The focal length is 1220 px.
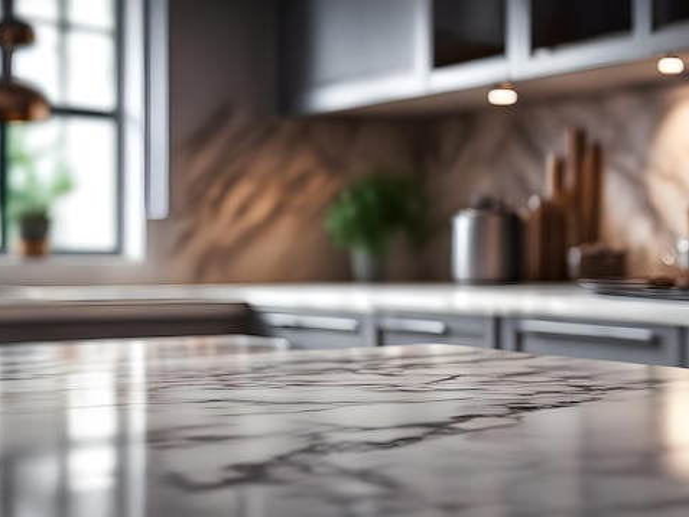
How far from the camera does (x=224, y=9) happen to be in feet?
13.8

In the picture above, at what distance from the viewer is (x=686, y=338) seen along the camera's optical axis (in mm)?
2413

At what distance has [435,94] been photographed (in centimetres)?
357

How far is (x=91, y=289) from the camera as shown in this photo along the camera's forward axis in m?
3.82

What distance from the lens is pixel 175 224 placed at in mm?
4154

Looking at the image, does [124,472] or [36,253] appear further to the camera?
[36,253]

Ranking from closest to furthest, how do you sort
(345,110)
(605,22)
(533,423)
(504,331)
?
(533,423) → (504,331) → (605,22) → (345,110)

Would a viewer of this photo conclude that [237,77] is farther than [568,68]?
Yes

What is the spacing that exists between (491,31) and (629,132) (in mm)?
551

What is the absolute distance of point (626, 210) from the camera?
369 centimetres

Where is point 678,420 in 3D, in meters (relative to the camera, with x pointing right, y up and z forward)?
(0.24, -0.12, 0.87)

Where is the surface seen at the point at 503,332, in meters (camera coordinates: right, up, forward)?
(0.37, -0.17, 2.87)

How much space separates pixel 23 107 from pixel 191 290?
781 millimetres

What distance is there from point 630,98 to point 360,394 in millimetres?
2822

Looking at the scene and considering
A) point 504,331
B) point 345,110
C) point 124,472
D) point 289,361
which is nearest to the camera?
point 124,472

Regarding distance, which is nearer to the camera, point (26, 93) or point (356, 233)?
point (26, 93)

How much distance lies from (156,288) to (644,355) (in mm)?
1960

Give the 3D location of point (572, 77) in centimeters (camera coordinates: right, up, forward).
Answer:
(61, 49, 328)

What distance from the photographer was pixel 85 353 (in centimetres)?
151

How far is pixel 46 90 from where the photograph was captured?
4.22m

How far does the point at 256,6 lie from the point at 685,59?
174 cm

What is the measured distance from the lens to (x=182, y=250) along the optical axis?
4.18 metres

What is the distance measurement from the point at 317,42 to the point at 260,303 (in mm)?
1003
